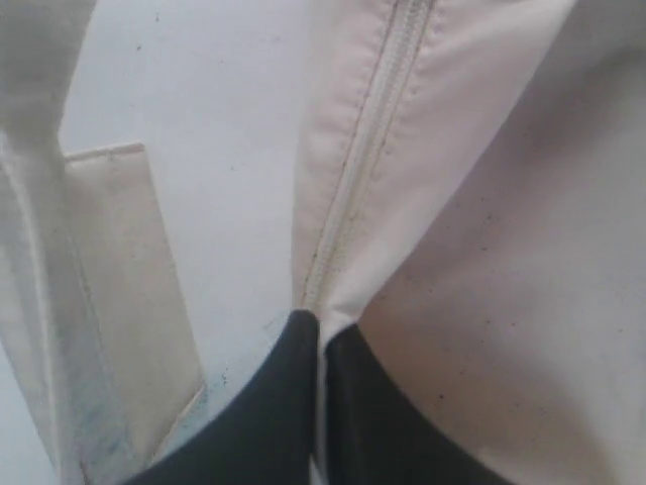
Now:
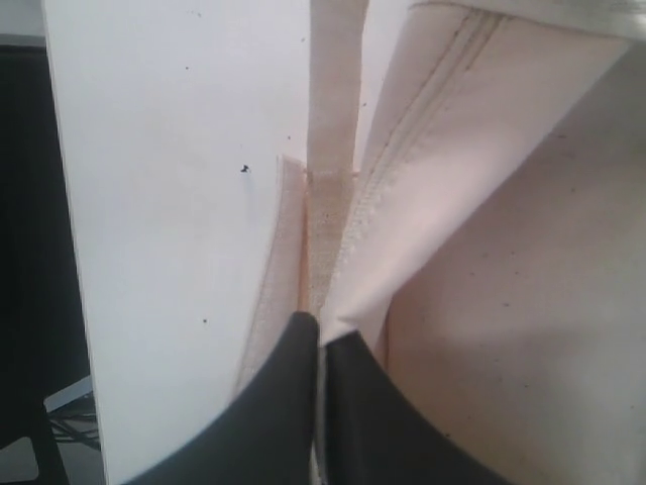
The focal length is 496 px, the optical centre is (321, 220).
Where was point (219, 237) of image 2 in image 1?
out of view
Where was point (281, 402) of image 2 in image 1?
on the gripper
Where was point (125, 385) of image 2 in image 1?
out of view
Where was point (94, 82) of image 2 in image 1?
out of view
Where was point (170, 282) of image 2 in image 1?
out of view
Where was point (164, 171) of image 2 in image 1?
out of view
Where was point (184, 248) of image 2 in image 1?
out of view
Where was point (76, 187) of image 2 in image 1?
out of view
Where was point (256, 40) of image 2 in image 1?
out of view
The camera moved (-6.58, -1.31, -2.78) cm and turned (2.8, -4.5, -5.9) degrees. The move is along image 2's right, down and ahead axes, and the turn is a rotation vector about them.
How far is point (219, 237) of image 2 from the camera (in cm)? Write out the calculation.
In image 1: out of view, so can't triangulate
Estimated depth ≈ 21.6 cm
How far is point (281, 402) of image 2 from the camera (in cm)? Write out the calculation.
In image 1: it moves with the camera, so can't triangulate
Estimated depth ≈ 7.8 cm
